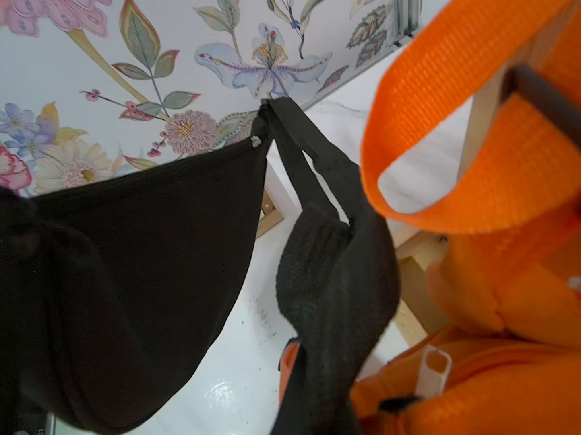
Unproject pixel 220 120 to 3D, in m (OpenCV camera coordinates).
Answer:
(-0.125, -0.165, 0.495)

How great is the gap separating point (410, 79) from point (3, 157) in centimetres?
56.0

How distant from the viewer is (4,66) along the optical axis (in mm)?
347

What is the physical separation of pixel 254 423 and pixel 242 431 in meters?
0.014

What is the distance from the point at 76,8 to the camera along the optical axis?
1.084 feet

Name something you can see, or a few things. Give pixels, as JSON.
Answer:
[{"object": "strap", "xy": [334, 271]}]

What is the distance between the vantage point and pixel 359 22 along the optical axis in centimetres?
45.8

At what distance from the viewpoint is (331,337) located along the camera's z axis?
7.1 centimetres

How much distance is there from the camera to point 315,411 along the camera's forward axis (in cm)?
6.5

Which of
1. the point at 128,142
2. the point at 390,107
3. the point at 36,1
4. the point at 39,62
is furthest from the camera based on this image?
the point at 128,142

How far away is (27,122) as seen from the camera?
15.53 inches

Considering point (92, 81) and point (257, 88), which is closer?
point (92, 81)

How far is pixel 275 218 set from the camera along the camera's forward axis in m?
0.350

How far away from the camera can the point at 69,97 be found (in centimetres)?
39.2

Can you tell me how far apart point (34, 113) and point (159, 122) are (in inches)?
5.81

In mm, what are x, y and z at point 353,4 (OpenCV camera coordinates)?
(108, -338, 433)

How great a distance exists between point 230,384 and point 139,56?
41.1 centimetres

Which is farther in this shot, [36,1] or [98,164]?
[98,164]
